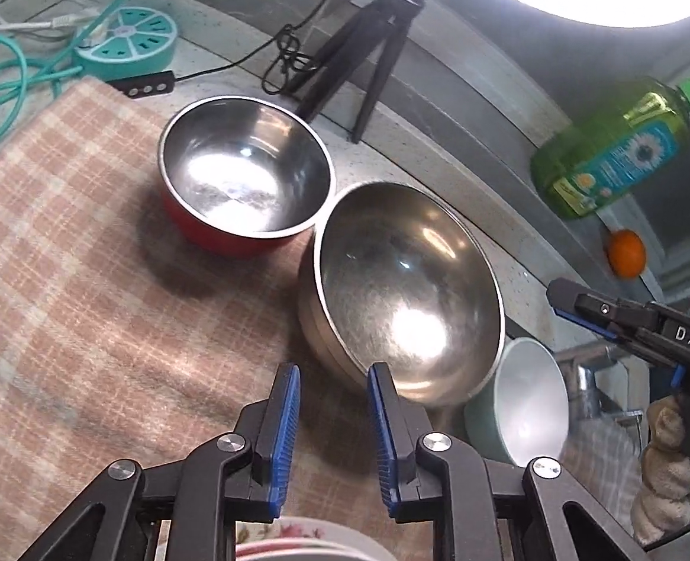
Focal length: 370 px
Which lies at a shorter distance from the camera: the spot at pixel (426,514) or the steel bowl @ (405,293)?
The spot at pixel (426,514)

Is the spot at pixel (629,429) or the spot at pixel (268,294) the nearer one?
The spot at pixel (268,294)

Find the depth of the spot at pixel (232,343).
8.4 inches

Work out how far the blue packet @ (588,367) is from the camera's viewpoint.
No blue packet visible

